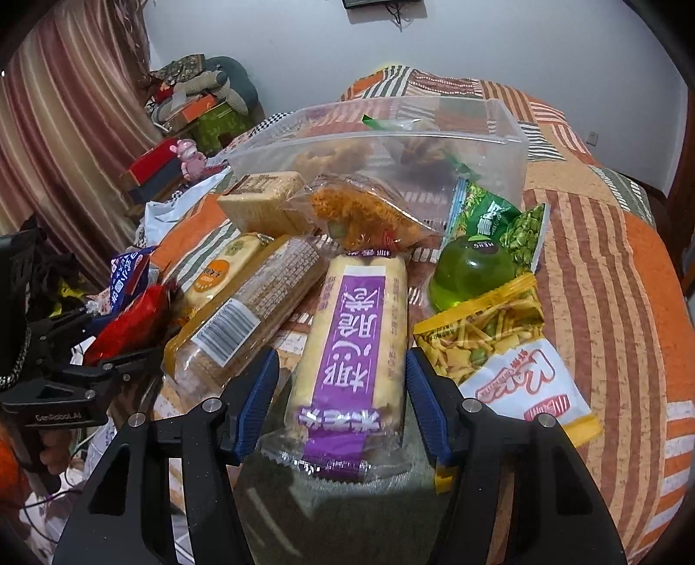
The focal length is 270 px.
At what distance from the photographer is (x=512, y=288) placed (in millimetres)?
100

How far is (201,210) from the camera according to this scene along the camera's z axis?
351 millimetres

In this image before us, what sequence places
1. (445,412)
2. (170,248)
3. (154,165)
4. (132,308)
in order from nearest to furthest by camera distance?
(445,412) → (132,308) → (170,248) → (154,165)

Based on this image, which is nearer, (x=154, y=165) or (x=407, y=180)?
(x=407, y=180)

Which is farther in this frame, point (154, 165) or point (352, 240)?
point (154, 165)

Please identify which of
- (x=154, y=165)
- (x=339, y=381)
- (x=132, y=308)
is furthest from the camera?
(x=154, y=165)

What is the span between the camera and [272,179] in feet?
0.62

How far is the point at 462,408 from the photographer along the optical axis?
2.70 inches

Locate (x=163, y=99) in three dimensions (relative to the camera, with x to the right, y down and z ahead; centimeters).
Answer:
(-123.7, -133.2, 122.3)

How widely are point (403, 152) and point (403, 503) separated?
0.19m

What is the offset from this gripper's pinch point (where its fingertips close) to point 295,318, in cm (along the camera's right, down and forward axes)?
(-2.6, -1.9, 2.2)

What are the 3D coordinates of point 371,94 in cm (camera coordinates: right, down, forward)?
(7.5, -45.4, 50.7)

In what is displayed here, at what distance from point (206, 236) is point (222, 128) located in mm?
1467

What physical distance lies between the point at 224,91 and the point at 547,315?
1.86 m

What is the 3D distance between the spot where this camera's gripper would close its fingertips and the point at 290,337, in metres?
0.03

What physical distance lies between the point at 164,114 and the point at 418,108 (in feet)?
5.82

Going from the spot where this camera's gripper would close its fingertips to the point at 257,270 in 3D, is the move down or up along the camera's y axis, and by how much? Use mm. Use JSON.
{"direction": "up", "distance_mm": 47}

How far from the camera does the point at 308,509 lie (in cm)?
8.1

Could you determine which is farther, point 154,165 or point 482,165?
point 154,165

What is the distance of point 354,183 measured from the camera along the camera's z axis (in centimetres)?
14.7

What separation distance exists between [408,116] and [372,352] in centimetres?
27.8

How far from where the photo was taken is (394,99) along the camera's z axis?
0.24m

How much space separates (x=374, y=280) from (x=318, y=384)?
0.06 meters

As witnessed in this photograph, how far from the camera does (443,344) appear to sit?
0.356 ft

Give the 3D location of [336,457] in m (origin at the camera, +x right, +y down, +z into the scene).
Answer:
(-0.001, 0.059, 0.081)

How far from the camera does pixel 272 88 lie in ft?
4.41

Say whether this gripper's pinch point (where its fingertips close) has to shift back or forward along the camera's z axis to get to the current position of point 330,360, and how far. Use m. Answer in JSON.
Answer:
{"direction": "back", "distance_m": 0.026}
